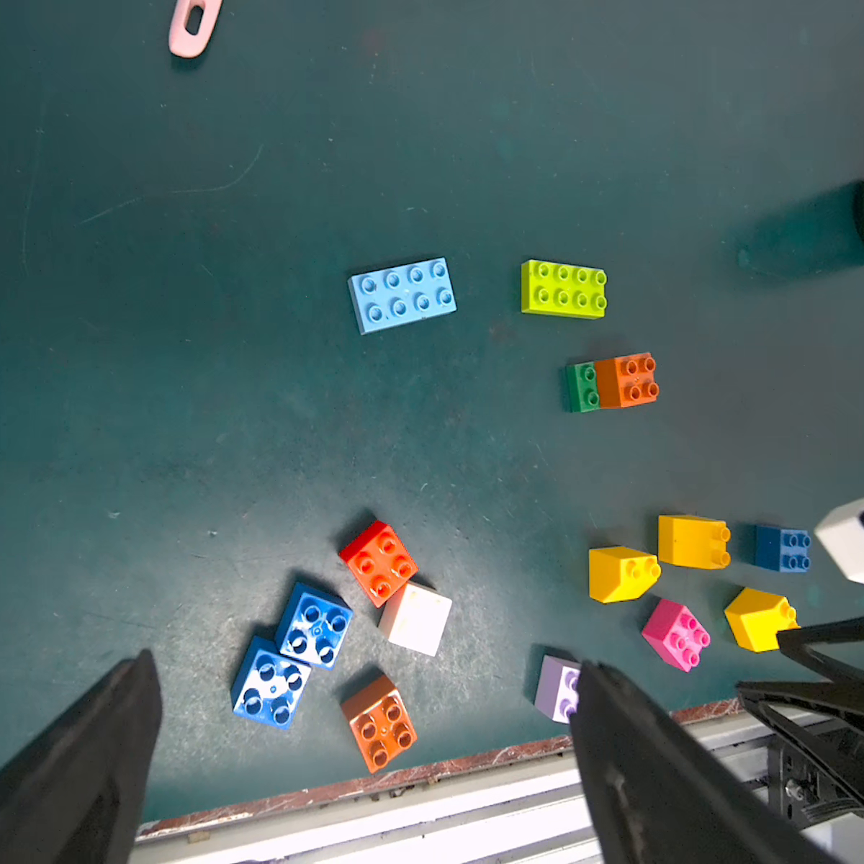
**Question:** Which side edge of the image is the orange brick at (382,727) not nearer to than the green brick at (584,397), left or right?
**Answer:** right

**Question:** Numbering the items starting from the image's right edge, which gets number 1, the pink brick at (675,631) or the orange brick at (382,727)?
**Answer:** the pink brick

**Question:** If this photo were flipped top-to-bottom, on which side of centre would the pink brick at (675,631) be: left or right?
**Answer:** right

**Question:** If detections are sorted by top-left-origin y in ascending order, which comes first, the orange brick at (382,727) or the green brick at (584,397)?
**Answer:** the green brick

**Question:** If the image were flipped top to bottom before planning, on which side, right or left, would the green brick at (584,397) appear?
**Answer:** right

